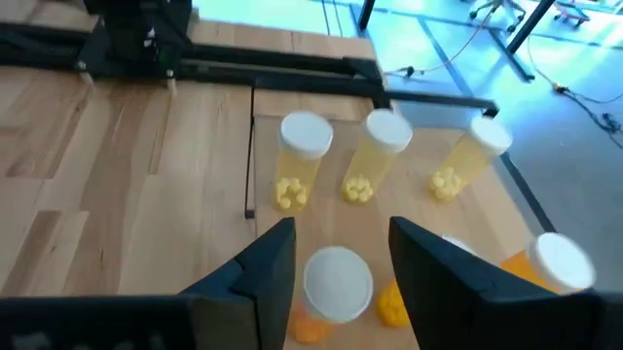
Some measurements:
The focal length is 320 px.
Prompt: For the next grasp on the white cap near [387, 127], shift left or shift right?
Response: right

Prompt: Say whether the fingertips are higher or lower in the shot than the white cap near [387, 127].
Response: lower

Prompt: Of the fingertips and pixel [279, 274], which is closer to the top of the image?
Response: the fingertips

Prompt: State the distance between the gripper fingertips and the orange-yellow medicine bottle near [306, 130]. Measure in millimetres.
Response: 63

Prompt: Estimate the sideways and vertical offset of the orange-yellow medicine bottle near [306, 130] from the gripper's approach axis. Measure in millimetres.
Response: left 17, up 22

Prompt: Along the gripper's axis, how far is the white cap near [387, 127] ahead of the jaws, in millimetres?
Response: 72

